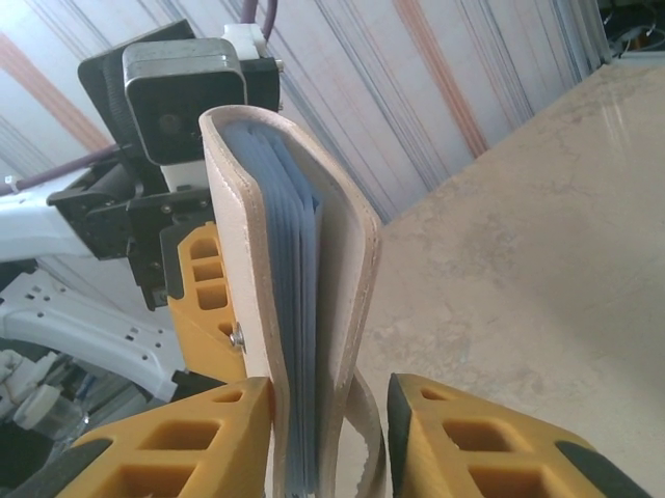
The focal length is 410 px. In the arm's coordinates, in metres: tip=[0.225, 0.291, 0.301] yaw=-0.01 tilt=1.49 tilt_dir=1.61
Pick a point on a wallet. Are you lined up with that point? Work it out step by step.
Wallet: at (298, 227)
Where the gripper would land if lowered straight down: (333, 393)
Offset right in the picture ≈ 0.015 m (measured parallel to the ground, though from here the point appears left of the landing spot)
Offset up in the picture ≈ 0.009 m
Picture right, in the arm's axes = (cos(yaw), sin(yaw)) = (cos(-0.01), sin(-0.01)) = (1.000, -0.010)
Picture up, in the arm's axes = (-sin(yaw), cos(yaw)) = (0.010, 1.000)
Move = offset right · picture right + offset up · picture up = 0.015 · (1.000, -0.010) + 0.009 · (0.010, 1.000) = (0.015, 0.009) m
Goal = tip + move = (0.225, 0.291) + (0.015, 0.009) = (0.240, 0.300) m
Distance to move = √(0.015² + 0.009²) = 0.017 m
Lined up (within 0.02 m)? 0.017 < 0.02, so yes
